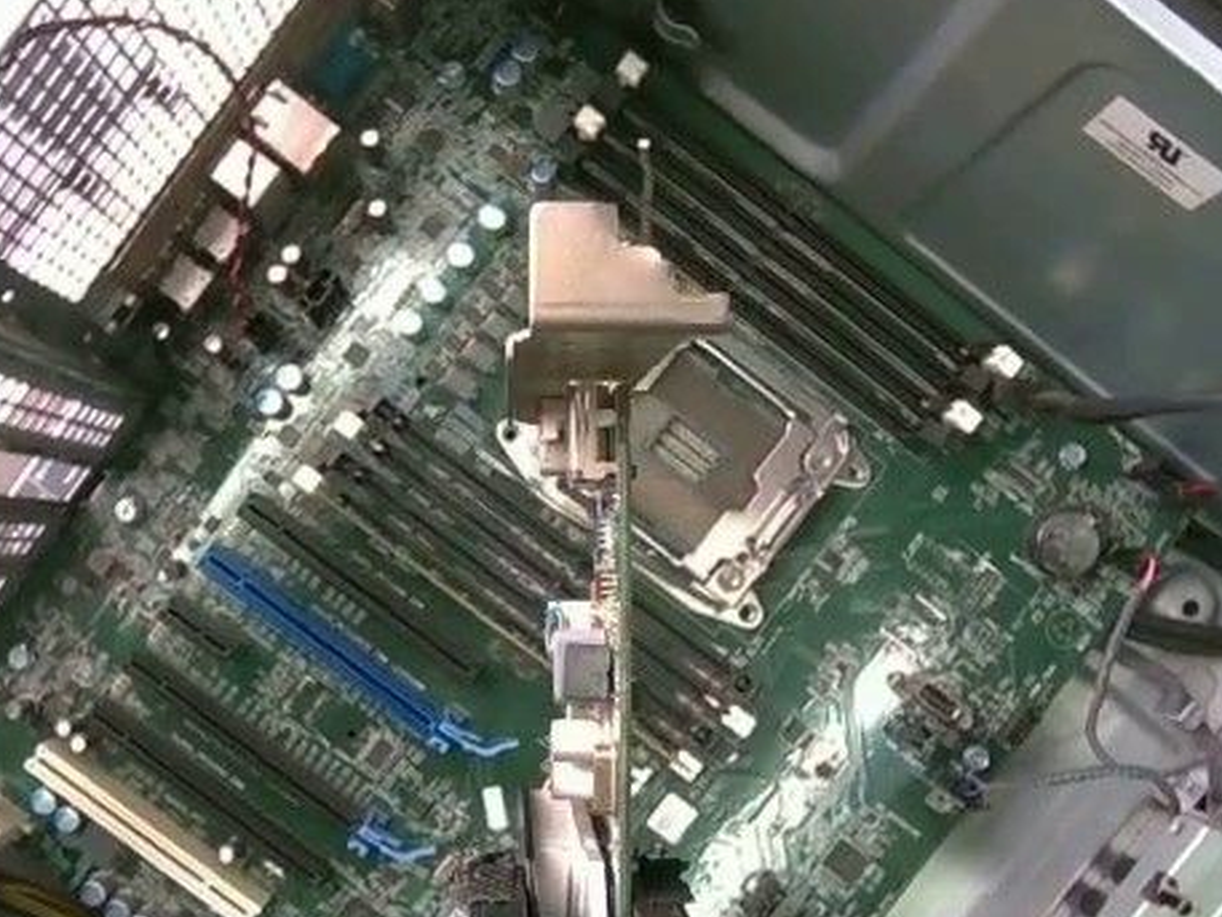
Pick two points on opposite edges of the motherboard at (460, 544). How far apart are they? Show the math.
Actual span ≈ 29.4 cm
Edge pixels: (156, 333), (920, 864)
Span in pixels = √((920 − 156)² + (864 − 333)²) = 930 px
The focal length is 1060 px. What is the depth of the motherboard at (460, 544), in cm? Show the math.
Depth = focal length × actual span ÷ span in pixels = 1060 × 29.4 ÷ 930 = 33.5 cm
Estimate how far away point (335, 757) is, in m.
0.336
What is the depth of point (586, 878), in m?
0.143
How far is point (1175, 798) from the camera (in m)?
0.342
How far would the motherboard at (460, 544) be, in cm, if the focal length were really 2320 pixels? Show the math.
Depth = focal length × actual span ÷ span in pixels = 2320 × 29.4 ÷ 930 = 73.3 cm
